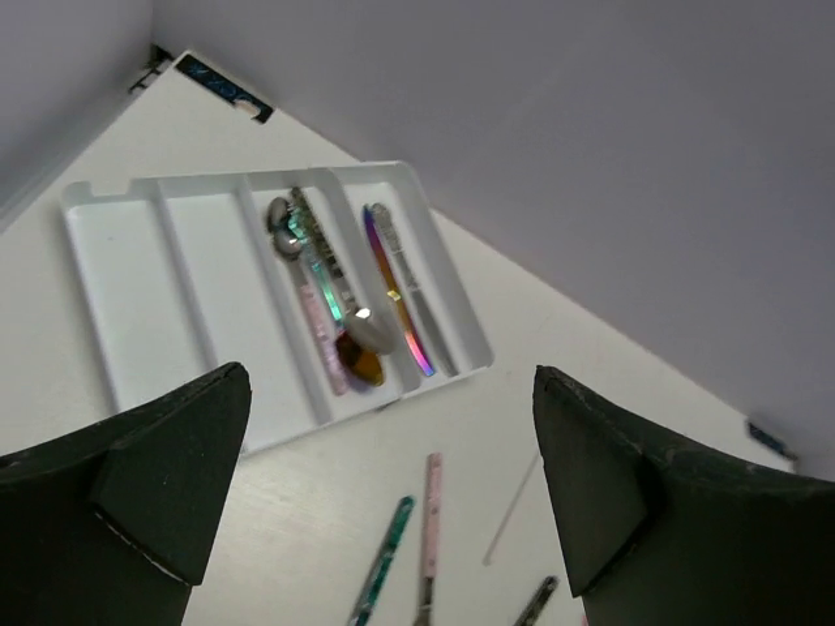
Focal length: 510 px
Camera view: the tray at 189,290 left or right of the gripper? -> Left, that's it.
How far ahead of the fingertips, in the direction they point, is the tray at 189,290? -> 0.227 metres.
